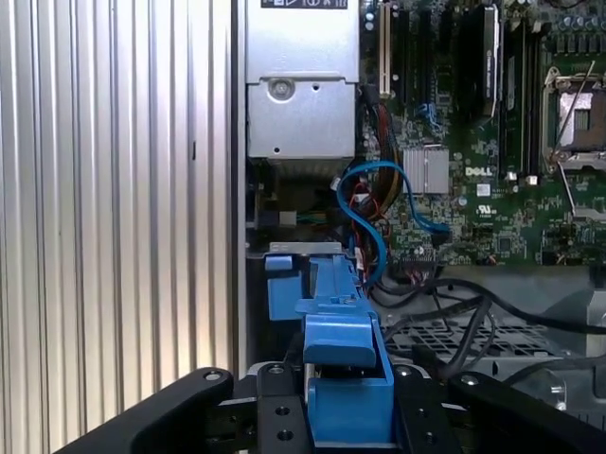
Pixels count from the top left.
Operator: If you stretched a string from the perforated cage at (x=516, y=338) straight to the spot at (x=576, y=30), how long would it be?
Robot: approx. 30.0 centimetres
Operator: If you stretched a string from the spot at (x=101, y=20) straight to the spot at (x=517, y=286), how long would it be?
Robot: approx. 50.4 centimetres
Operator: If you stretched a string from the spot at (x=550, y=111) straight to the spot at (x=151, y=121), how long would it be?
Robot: approx. 39.8 centimetres
